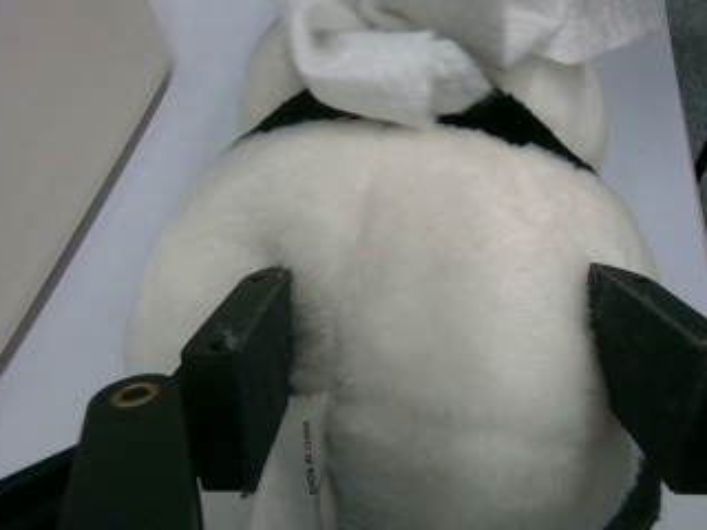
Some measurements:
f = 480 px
Of the surface at (x=458, y=252) and the surface at (x=237, y=440), which sits deeper in the scene? Answer in a sentence.
=> The surface at (x=458, y=252) sits farther back.
Let me know the depth of the panda plush @ (x=440, y=288). Measure in cm. Tell me briefly.
=> Estimated at 10.2 cm.
Where along the depth axis is the surface at (x=171, y=210), counting from the camera (cm)? Answer in a sentence.
=> It's 25.8 cm away.
Given the surface at (x=608, y=197) and the surface at (x=208, y=444), return the one closer to the camera. Answer in a sentence.
=> The surface at (x=208, y=444) is nearer.
